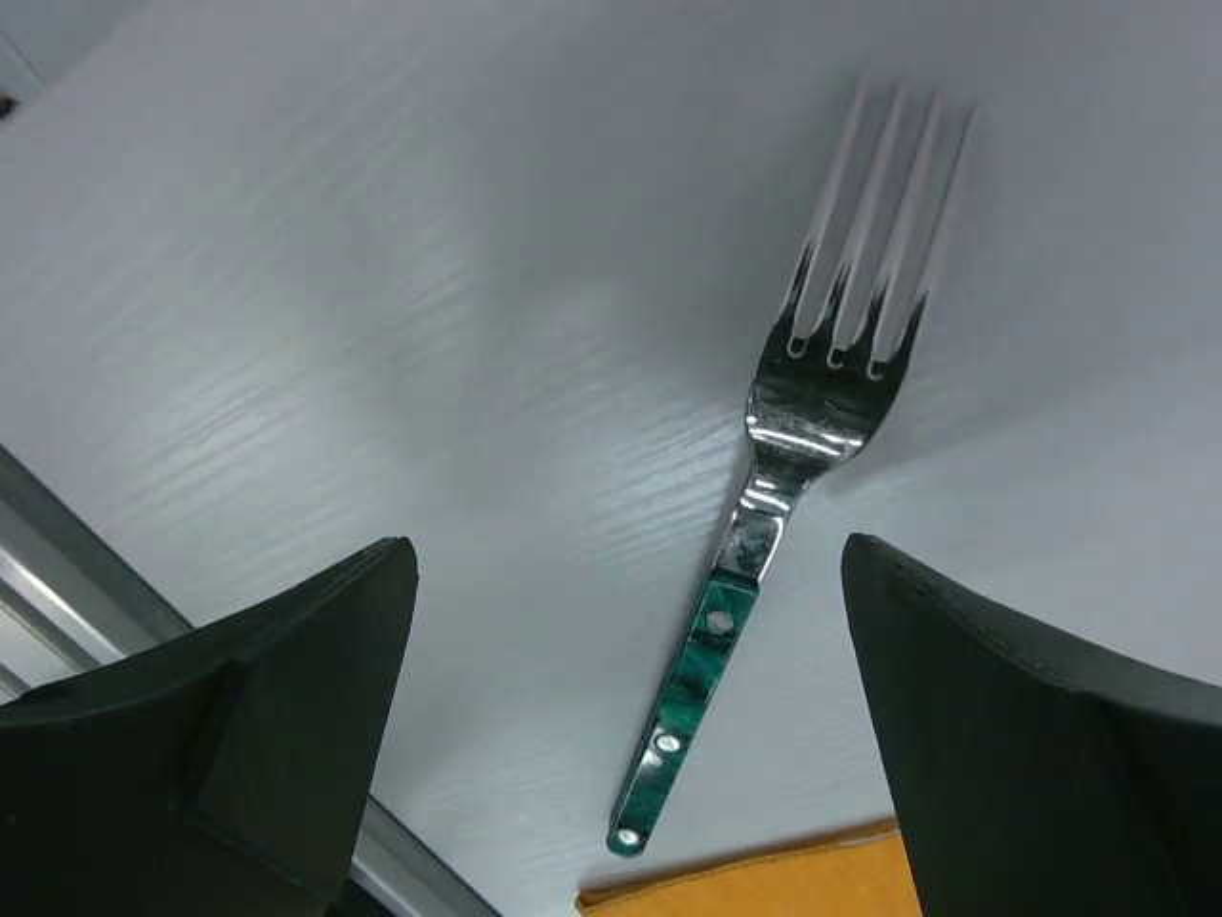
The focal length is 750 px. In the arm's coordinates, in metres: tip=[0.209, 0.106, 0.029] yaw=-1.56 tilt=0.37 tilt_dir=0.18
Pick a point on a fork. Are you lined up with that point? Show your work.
Fork: at (825, 386)
Going straight down, the gripper lands at: (632, 500)
Gap right in the image ≈ 0.037 m
Gap up in the image ≈ 0.034 m
Image right, in the arm's axes = (cos(yaw), sin(yaw)) = (cos(-1.56), sin(-1.56)) = (0.011, -1.000)
Image up, in the arm's axes = (-sin(yaw), cos(yaw)) = (1.000, 0.011)
Move = gap right × image right + gap up × image up = 0.037 × (0.011, -1.000) + 0.034 × (1.000, 0.011) = (0.034, -0.037) m
Goal = tip + move = (0.209, 0.106) + (0.034, -0.037) = (0.243, 0.069) m
Distance to move = √(0.034² + (-0.037)²) = 0.050 m
Lined up (within 0.02 m)? 0.050 ≥ 0.02, so no
